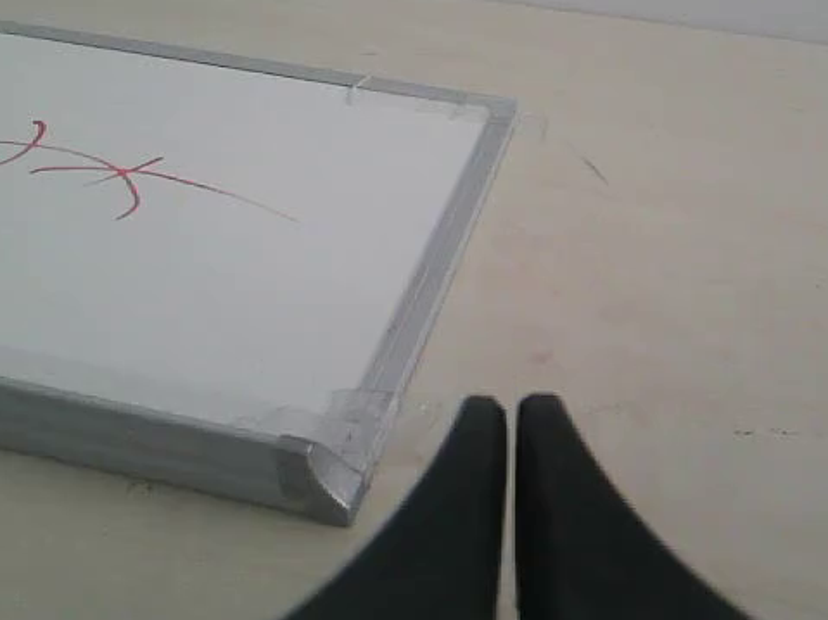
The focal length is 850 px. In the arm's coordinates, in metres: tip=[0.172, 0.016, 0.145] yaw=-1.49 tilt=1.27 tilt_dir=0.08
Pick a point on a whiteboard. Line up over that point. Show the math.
Whiteboard: at (220, 237)
Where the gripper would land: below the picture
Error right in the picture ≈ -0.137 m
Error up in the picture ≈ 0.248 m
Picture right, in the arm's axes = (cos(yaw), sin(yaw)) = (cos(-1.49), sin(-1.49)) = (0.081, -0.997)
Picture up, in the arm's axes = (-sin(yaw), cos(yaw)) = (0.997, 0.081)
Move = error right × picture right + error up × picture up = -0.137 × (0.081, -0.997) + 0.248 × (0.997, 0.081) = (0.236, 0.157) m
Target = tip + move = (0.172, 0.016) + (0.236, 0.157) = (0.408, 0.173) m
Length of the move = √(0.236² + 0.157²) = 0.283 m
Already lined up (within 0.02 m)? 0.283 ≥ 0.02, so no
